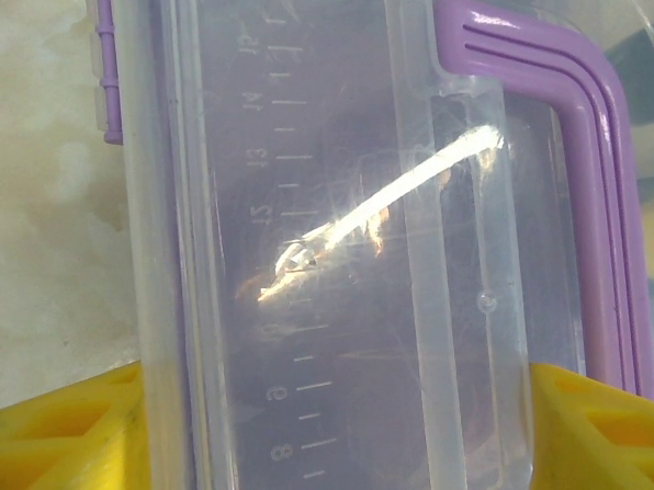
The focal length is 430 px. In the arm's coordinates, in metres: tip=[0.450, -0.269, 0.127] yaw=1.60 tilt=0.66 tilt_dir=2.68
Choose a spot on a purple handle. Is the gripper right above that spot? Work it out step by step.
Purple handle: pixel (542, 61)
Spot straight below the gripper: (326, 373)
Gap right in the picture: about 0.050 m
Gap up in the picture: about 0.081 m
Picture right, in the arm's axes = (cos(yaw), sin(yaw)) = (cos(1.60), sin(1.60)) = (-0.029, 1.000)
Picture up, in the arm's axes = (-sin(yaw), cos(yaw)) = (-1.000, -0.029)
Move = gap right * picture right + gap up * picture up = 0.050 * (-0.029, 1.000) + 0.081 * (-1.000, -0.029) = (-0.082, 0.048) m
Goal = tip + move = (0.450, -0.269) + (-0.082, 0.048) = (0.368, -0.221) m
Length of the move = sqrt((-0.082)^2 + 0.048^2) = 0.095 m
Lined up (within 0.02 m)? 0.095 >= 0.02, so no
